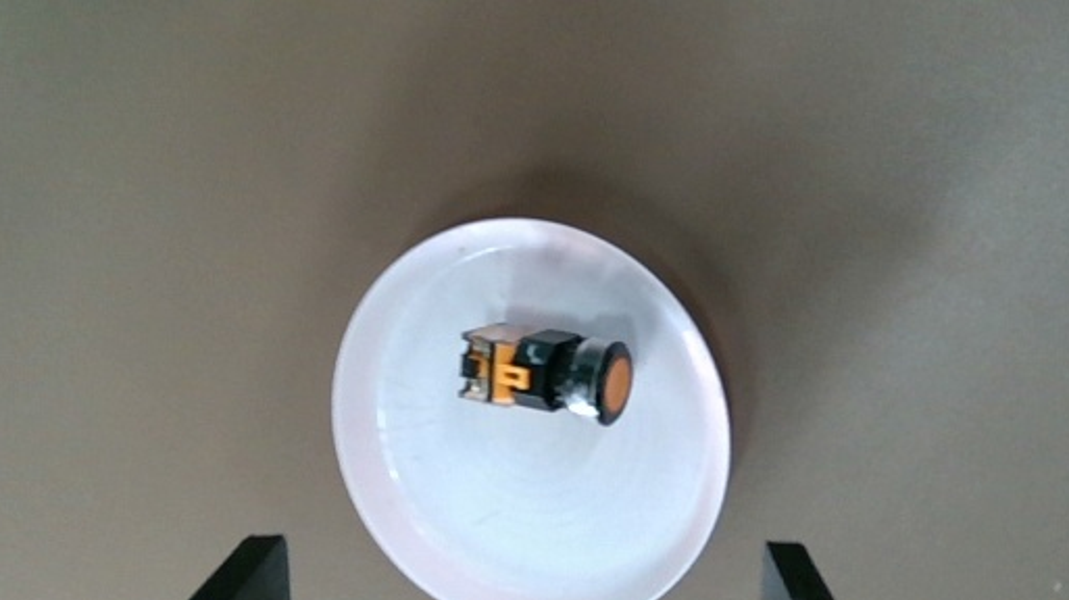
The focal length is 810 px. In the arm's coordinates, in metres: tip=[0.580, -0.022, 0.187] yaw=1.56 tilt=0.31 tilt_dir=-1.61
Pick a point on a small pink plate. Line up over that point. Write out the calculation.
Small pink plate: at (407, 482)
Going straight down, the gripper lands at: (690, 364)
Error right in the image ≈ -0.137 m
Error up in the image ≈ -0.065 m
Image right, in the arm's axes = (cos(yaw), sin(yaw)) = (cos(1.56), sin(1.56)) = (0.011, 1.000)
Image up, in the arm's axes = (-sin(yaw), cos(yaw)) = (-1.000, 0.011)
Move = error right × image right + error up × image up = -0.137 × (0.011, 1.000) + (-0.065) × (-1.000, 0.011) = (0.063, -0.138) m
New position = tip + move = (0.580, -0.022) + (0.063, -0.138) = (0.643, -0.160) m
Length of the move = √(0.063² + (-0.138)²) = 0.152 m
Lined up already (within 0.02 m)? 0.152 ≥ 0.02, so no
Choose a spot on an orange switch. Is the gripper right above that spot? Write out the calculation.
Orange switch: at (542, 373)
Going straight down, the gripper lands at: (690, 364)
Error right in the image ≈ -0.053 m
Error up in the image ≈ 0.001 m
Image right, in the arm's axes = (cos(yaw), sin(yaw)) = (cos(1.56), sin(1.56)) = (0.011, 1.000)
Image up, in the arm's axes = (-sin(yaw), cos(yaw)) = (-1.000, 0.011)
Move = error right × image right + error up × image up = -0.053 × (0.011, 1.000) + 0.001 × (-1.000, 0.011) = (-0.002, -0.053) m
New position = tip + move = (0.580, -0.022) + (-0.002, -0.053) = (0.578, -0.075) m
Length of the move = √((-0.002)² + (-0.053)²) = 0.053 m
Lined up (within 0.02 m)? 0.053 ≥ 0.02, so no
